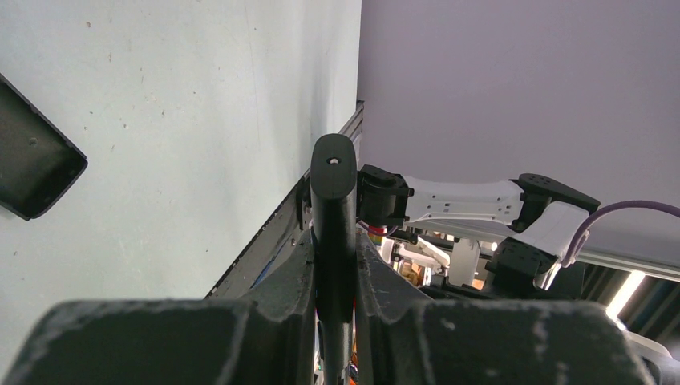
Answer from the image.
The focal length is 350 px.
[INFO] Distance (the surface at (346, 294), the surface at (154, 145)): 18.2 centimetres
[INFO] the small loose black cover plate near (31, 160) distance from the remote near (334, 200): 15.3 centimetres
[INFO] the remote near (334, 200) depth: 9.8 centimetres
